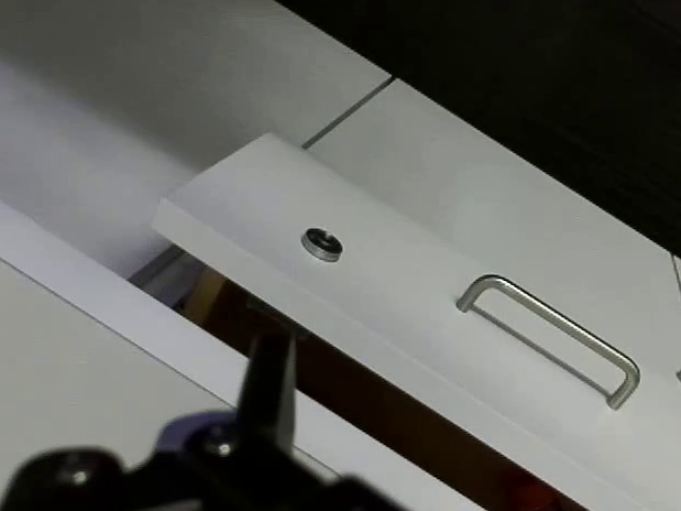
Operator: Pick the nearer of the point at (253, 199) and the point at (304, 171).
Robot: point at (253, 199)
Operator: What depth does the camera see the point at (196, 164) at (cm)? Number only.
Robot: 60.6
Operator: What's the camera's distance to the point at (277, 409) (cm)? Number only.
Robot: 12.9
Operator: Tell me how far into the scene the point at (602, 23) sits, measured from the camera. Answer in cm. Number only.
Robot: 110.3
